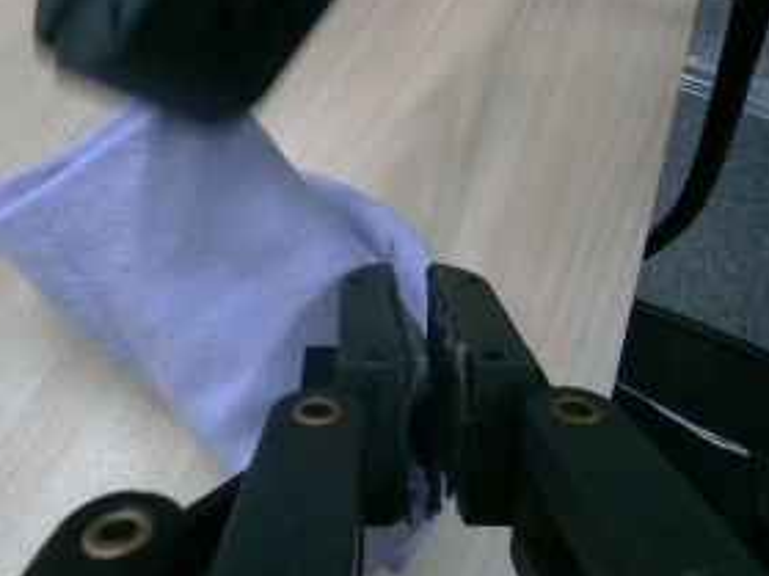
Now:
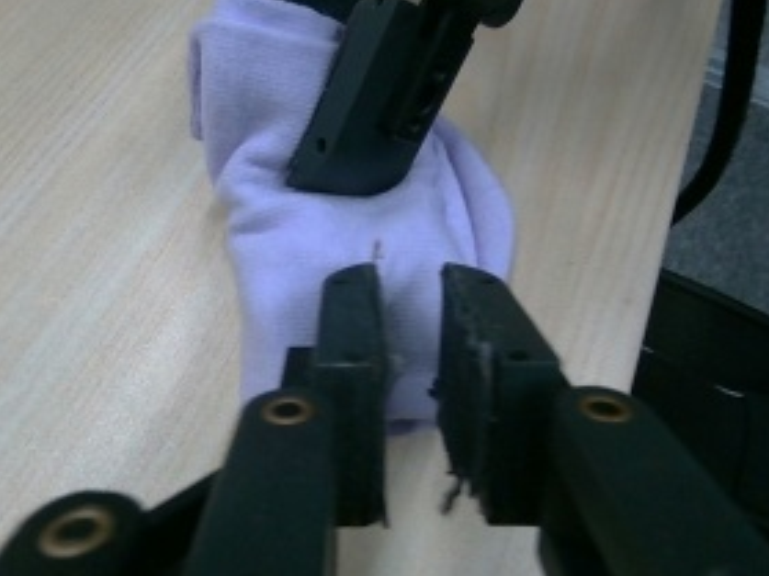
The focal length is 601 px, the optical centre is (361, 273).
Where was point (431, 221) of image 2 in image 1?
hidden
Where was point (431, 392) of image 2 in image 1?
hidden
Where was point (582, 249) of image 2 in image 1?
[533, 338]
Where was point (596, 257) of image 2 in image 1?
[548, 346]
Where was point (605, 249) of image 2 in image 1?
[558, 336]
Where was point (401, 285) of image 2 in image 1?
hidden
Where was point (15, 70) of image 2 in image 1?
out of view
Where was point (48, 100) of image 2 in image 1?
out of view
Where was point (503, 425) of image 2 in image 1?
on the gripper
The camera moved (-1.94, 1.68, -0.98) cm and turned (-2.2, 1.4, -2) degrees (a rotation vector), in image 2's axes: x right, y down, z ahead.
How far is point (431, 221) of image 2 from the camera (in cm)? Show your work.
In image 1: hidden, so can't triangulate
Estimated depth ~ 11.0 cm
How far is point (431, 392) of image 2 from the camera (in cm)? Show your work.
In image 1: hidden, so can't triangulate
Estimated depth ~ 10.0 cm
